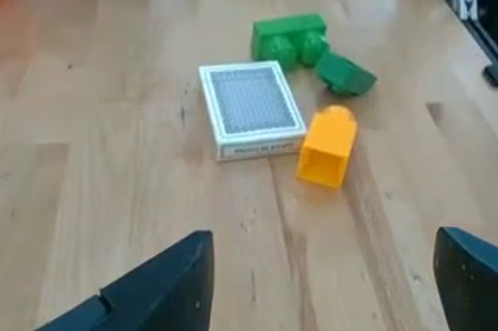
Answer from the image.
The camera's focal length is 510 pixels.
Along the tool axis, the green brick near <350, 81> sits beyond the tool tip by 31.1 centimetres.
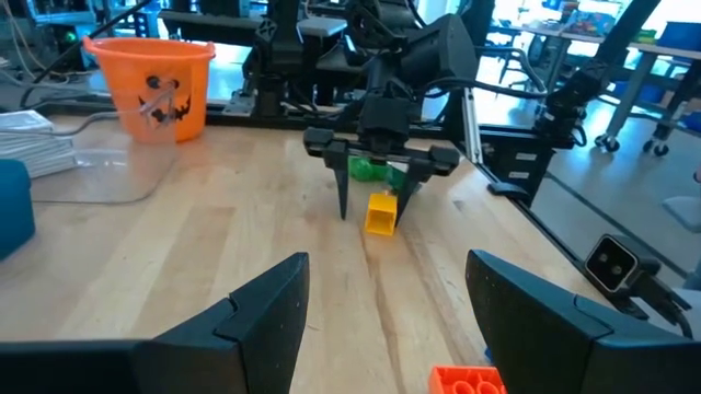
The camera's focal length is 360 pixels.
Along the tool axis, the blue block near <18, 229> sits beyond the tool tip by 17.6 centimetres.
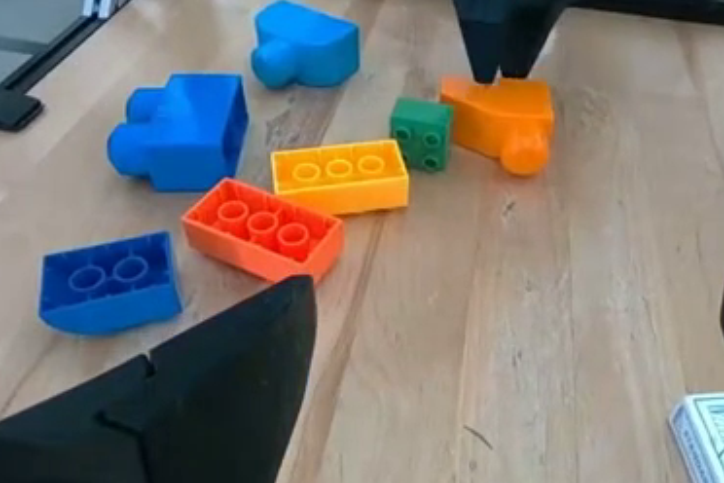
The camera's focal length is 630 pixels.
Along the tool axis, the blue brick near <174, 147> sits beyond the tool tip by 19.3 centimetres.
